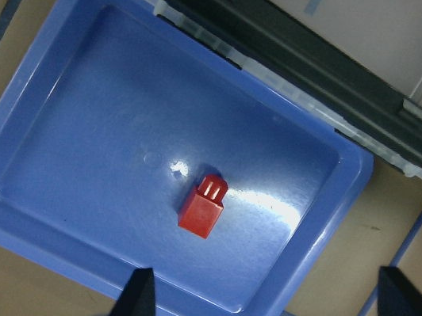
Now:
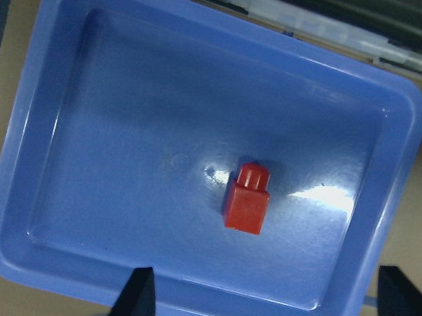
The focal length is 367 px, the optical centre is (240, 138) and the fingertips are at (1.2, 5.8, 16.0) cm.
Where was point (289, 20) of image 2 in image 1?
[272, 82]
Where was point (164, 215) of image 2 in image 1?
[126, 202]
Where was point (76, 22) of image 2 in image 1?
[91, 11]
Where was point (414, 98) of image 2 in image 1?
[364, 155]
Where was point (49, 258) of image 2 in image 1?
[11, 218]
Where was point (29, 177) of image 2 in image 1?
[11, 140]
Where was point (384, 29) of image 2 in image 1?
[341, 110]
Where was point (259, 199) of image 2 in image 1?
[213, 208]
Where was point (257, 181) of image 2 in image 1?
[215, 193]
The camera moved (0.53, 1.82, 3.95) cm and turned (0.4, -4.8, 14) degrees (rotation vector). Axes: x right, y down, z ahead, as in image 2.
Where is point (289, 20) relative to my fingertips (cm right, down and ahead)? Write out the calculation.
In image 1: (272, 82)
Lens distortion: small
With the camera's turn undone = (272, 82) rotated by (-0.4, 4.8, -14) degrees = (289, 74)
Shift in y = 74 − 20 = 54 px
Pixels from centre = 74 − 138 = -64 px
Depth = (focal length × move down − pixels from centre × move ahead) ÷ shift = (367 × 1.82 − (-64) × 3.95) ÷ 54 = (667.94 − (-252.8)) ÷ 54 = 920.74 ÷ 54 = 17.1 cm
Right of the camera = (x − centre x) × depth ÷ focal length = (289 − 240) × 17.1 ÷ 367 = 2.3 cm
Down from the camera = (y − centre y) × depth ÷ focal length = (20 − 138) × 17.1 ÷ 367 = -5.5 cm
From the fingertips = (right, down, depth) − fingertips = (2.3, -5.5, 17.1) − (1.2, 5.8, 16.0) = (1.1, -11.3, 1.1) cm
Between the fingers? no
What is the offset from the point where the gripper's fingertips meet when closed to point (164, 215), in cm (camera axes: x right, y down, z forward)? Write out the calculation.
In image 1: (126, 202)
Lens distortion: small
With the camera's turn undone = (126, 202) rotated by (-0.4, 4.8, -14) degrees = (177, 225)
Shift in x = 177 − 164 = 13 px
Pixels from centre = 177 − 240 = -63 px
Depth = (focal length × move right − pixels from centre × move ahead) ÷ shift = (367 × 0.53 − (-63) × 3.95) ÷ 13 = (194.51 − (-248.85)) ÷ 13 = 443.36 ÷ 13 = 34.1 cm
Right of the camera = (x − centre x) × depth ÷ focal length = (164 − 240) × 34.1 ÷ 367 = -7.1 cm
Down from the camera = (y − centre y) × depth ÷ focal length = (215 − 138) × 34.1 ÷ 367 = 7.2 cm
From the fingertips = (right, down, depth) − fingertips = (-7.1, 7.2, 34.1) − (1.2, 5.8, 16.0) = (-8.3, 1.4, 18.1) cm
Between the fingers? no
